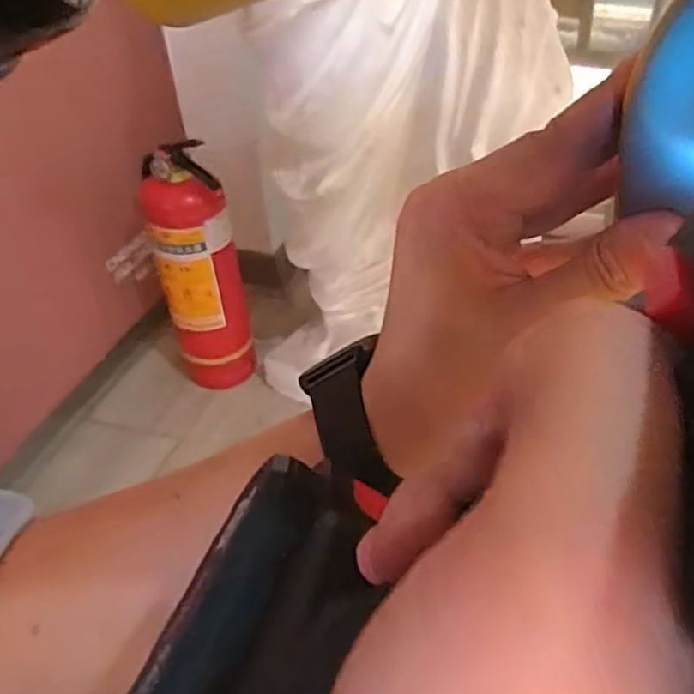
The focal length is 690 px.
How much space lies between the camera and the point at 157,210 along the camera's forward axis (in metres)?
1.10

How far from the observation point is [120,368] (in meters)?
1.44

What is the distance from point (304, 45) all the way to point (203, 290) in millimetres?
459

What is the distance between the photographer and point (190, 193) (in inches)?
42.64

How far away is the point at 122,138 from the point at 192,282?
24.7 centimetres

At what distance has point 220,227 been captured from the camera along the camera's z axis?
3.642 ft

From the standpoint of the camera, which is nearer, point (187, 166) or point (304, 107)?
point (304, 107)

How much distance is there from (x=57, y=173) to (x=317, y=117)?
1.446 feet

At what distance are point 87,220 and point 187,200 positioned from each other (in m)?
0.19

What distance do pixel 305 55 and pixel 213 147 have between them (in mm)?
254

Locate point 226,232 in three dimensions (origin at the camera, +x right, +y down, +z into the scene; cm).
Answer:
(-18.4, -18.3, 111.9)

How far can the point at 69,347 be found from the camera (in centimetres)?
124.7

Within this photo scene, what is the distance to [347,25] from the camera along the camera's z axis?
2.679 ft

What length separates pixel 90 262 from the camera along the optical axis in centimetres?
121.5

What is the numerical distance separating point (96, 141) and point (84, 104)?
68mm

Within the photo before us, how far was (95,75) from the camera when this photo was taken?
3.339 ft

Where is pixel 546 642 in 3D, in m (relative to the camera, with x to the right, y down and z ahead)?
(0.020, 0.030, 0.069)

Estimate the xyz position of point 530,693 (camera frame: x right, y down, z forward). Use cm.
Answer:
(1.9, 3.5, 6.9)

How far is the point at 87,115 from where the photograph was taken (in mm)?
1048
